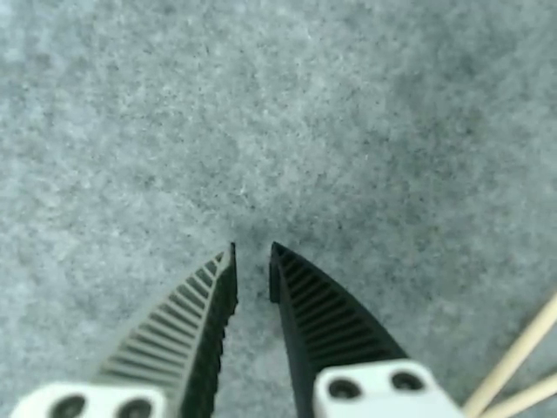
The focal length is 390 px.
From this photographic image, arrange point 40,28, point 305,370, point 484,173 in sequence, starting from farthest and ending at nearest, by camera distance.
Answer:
point 484,173, point 40,28, point 305,370

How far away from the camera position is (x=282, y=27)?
118 millimetres

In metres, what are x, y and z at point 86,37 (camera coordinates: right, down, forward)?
(-0.055, -0.050, 0.113)

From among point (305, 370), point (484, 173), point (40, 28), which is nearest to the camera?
point (305, 370)

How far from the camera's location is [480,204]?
13.7cm

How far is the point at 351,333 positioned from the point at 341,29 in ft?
0.29

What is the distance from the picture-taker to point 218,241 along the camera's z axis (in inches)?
5.10

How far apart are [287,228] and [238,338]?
43 millimetres

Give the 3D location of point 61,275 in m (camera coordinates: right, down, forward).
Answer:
(-0.069, 0.021, 0.127)

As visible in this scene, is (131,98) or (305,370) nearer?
(305,370)

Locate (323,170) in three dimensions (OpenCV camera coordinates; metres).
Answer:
(0.015, -0.013, 0.128)

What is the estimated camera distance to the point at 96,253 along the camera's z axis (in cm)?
12.6

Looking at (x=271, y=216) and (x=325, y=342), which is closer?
(x=325, y=342)

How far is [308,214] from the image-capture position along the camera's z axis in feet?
0.43

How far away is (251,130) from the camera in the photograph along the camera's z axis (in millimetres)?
123

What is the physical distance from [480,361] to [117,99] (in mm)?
158

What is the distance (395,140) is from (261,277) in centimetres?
6.4

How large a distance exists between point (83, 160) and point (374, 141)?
0.09 meters

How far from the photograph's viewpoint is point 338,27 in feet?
0.39

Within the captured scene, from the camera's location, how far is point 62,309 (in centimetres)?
12.9

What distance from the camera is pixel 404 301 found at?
5.57 inches

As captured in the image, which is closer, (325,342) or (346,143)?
(325,342)

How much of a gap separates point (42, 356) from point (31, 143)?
0.231 ft
